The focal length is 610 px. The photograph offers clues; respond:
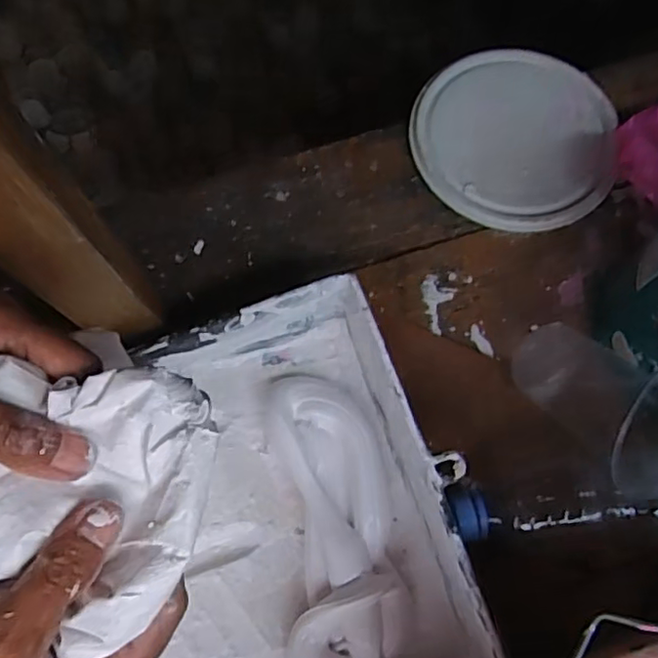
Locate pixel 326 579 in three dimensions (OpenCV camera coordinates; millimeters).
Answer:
(-2, 169, 414)

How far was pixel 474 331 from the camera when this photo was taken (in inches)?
19.55

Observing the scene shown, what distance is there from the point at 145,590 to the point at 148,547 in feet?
0.05

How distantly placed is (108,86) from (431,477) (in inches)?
58.30

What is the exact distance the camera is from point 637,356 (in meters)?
0.43

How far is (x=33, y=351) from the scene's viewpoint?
0.787 feet

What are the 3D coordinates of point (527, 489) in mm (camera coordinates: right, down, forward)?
(141, 114, 437)

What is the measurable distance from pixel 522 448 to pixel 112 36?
1.55 meters

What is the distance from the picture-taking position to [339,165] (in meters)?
0.54

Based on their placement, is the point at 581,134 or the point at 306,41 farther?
the point at 306,41

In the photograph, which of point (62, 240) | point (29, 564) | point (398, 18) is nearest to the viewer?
point (29, 564)

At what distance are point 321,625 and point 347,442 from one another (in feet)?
0.40

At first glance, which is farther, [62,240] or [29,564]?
[62,240]

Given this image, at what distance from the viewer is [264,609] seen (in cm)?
42.3

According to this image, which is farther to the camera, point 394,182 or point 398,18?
point 398,18

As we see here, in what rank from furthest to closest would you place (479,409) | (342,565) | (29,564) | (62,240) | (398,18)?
(398,18)
(479,409)
(342,565)
(62,240)
(29,564)

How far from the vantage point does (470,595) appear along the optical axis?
37.5cm

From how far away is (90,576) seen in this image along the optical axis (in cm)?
22.2

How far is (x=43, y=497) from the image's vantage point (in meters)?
0.23

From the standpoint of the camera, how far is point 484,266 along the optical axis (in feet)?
1.68

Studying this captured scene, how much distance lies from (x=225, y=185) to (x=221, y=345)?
0.502ft

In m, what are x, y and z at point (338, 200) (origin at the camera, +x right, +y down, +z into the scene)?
(0.008, -0.111, 0.533)

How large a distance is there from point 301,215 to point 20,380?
1.096 feet
